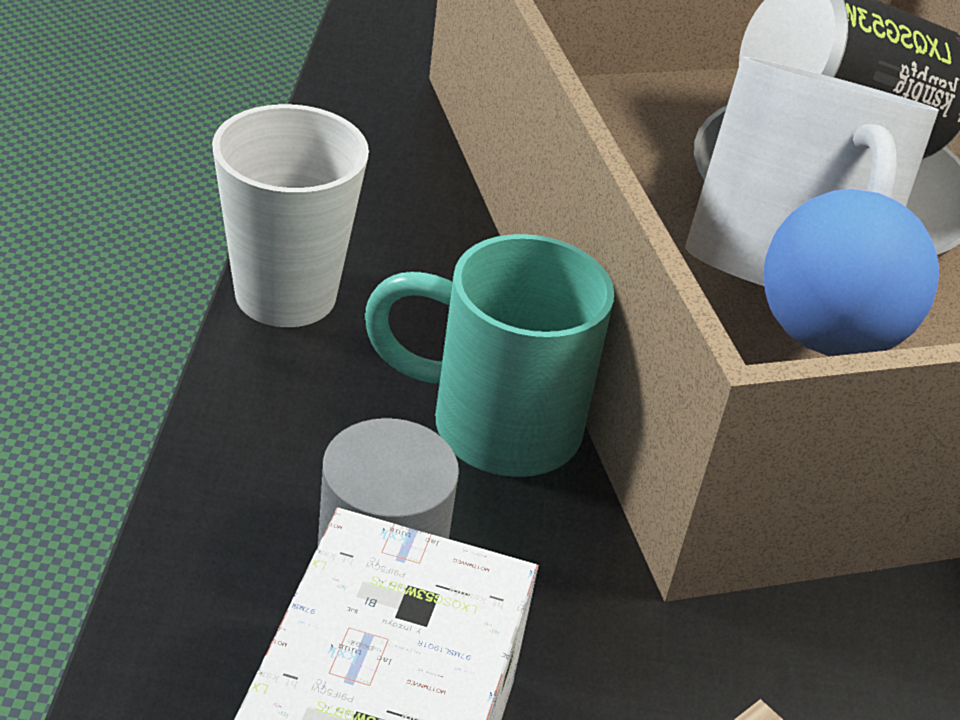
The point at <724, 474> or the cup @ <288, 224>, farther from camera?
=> the cup @ <288, 224>
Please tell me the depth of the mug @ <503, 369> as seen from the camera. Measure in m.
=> 0.602 m
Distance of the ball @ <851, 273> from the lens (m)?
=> 0.549 m
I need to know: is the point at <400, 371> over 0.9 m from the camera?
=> no
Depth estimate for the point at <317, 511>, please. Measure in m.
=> 0.613 m
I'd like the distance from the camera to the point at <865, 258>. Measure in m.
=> 0.548 m
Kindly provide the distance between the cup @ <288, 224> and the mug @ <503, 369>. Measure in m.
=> 0.122 m
